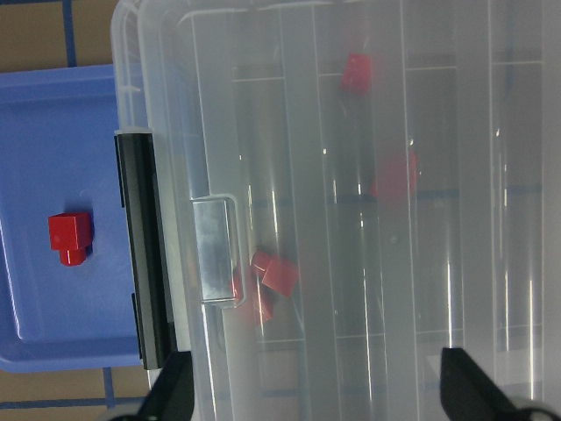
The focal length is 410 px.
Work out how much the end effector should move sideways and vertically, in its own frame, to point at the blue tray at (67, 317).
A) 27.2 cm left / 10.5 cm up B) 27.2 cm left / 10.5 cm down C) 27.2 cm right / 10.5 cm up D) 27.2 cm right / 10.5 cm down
B)
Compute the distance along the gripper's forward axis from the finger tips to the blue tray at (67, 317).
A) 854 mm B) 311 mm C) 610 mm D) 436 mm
B)
